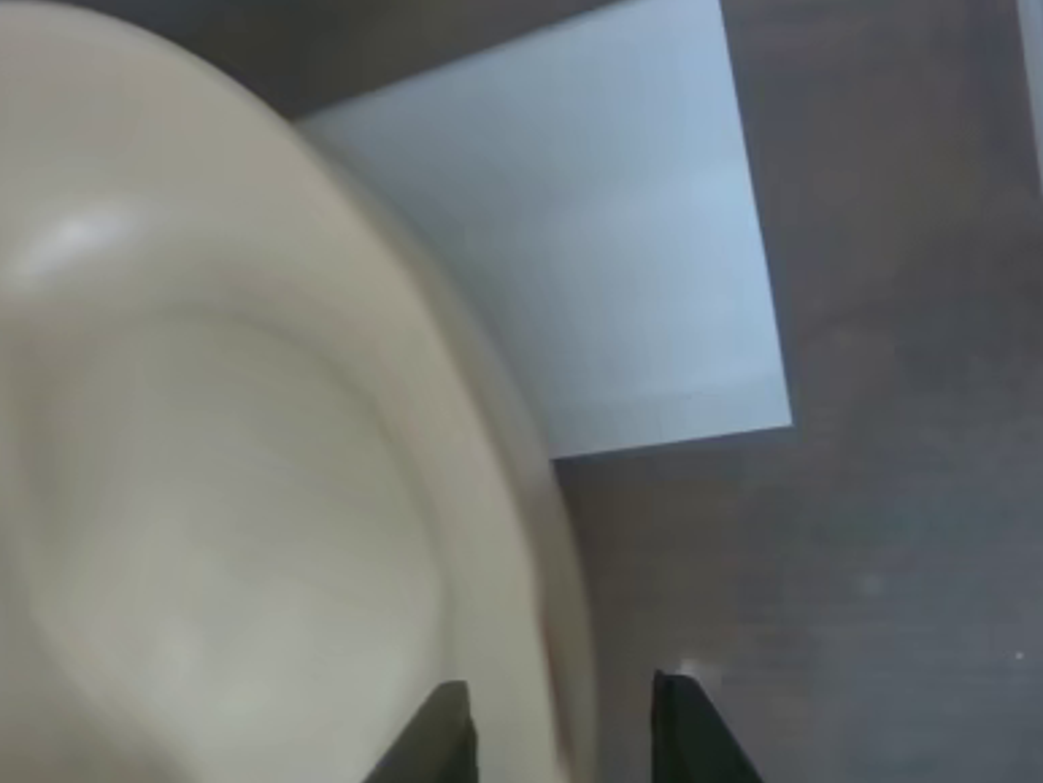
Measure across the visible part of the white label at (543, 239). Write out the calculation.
Real size ≈ 7.4 cm
Endpoints: (508, 45), (582, 454)
Size in pixels = √((582 - 508)² + (454 - 45)²) = 416 px
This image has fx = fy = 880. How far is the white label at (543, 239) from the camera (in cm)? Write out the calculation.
Distance = focal length · real size / size in pixels = 880 · 7.4 / 416 = 15.7 cm
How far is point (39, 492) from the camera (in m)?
0.202
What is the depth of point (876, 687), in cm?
14.1
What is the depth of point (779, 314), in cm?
14.1
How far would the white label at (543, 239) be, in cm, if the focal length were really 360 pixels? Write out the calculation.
Distance = focal length · real size / size in pixels = 360 · 7.4 / 416 = 6.4 cm
